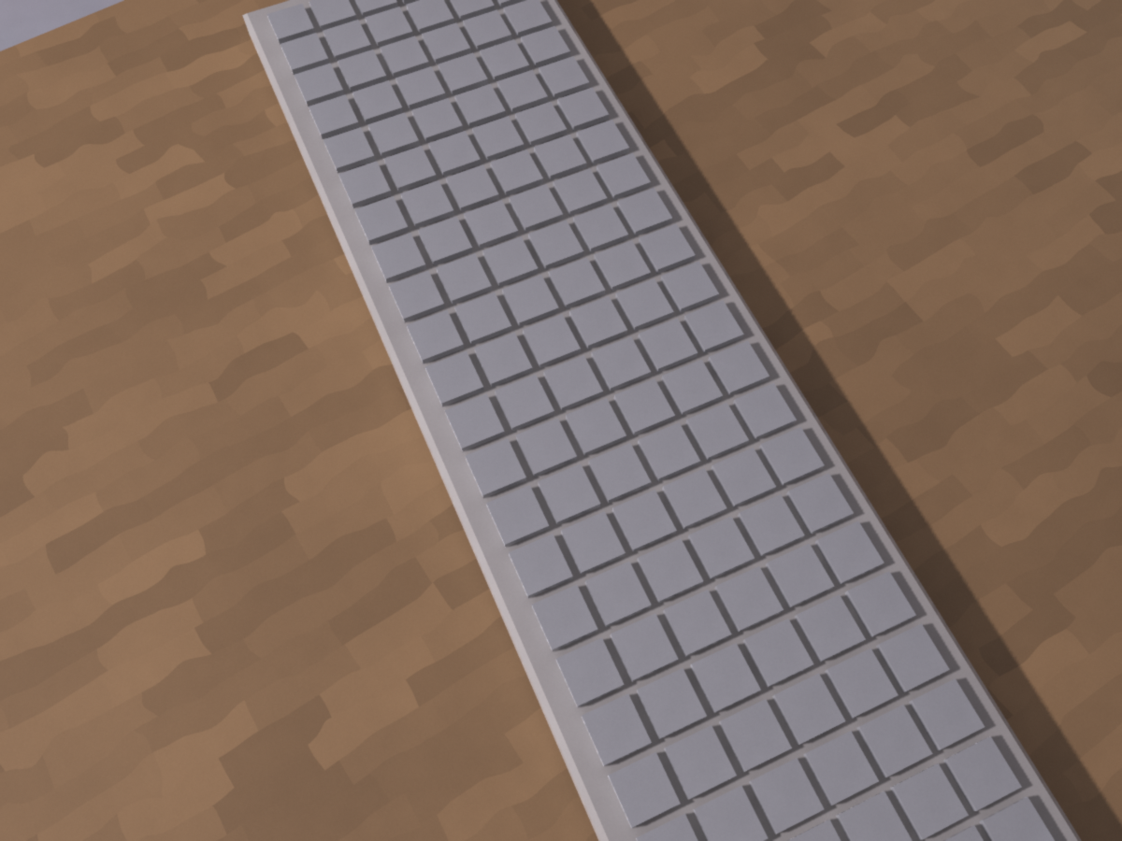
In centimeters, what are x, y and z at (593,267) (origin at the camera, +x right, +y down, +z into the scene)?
(1.2, -5.8, 37.6)

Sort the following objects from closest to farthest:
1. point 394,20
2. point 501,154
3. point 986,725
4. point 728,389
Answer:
point 986,725 < point 728,389 < point 501,154 < point 394,20

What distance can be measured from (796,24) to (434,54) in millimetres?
166

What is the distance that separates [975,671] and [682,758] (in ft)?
0.326

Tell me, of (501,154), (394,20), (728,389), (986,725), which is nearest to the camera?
(986,725)

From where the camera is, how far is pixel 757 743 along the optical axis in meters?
0.300

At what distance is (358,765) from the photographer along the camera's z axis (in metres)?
0.312

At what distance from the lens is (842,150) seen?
419mm

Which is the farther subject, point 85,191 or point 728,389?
point 85,191

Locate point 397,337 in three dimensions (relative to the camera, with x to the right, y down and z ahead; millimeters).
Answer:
(-60, -30, 362)

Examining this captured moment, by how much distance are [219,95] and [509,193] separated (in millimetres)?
144

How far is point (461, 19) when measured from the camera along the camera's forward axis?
1.409 ft

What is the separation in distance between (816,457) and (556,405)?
9.2 cm

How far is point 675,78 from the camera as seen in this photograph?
436mm

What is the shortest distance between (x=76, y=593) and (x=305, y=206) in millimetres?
173

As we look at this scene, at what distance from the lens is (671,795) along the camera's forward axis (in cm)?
29.3

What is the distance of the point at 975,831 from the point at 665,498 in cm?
13.6

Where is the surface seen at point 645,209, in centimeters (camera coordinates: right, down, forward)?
(3.3, -8.2, 38.4)

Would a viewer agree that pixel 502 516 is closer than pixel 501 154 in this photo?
Yes

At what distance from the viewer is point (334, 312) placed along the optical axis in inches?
15.09

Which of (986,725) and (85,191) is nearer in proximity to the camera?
(986,725)

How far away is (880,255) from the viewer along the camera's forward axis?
0.396 metres

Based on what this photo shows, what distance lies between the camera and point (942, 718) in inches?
11.93
